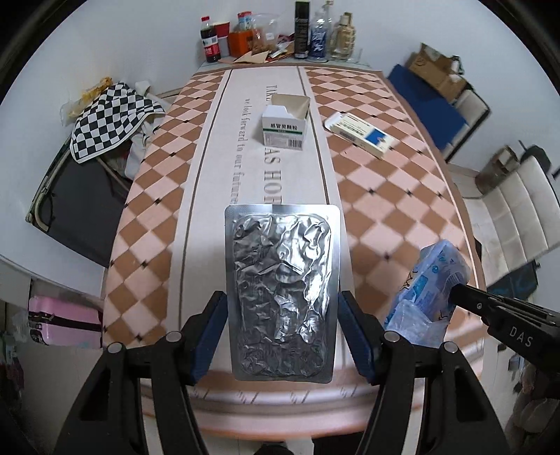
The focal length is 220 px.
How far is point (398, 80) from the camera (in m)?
0.680
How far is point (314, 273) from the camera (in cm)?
11.5
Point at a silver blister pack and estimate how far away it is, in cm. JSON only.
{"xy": [282, 251], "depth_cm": 11.7}
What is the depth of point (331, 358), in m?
0.113
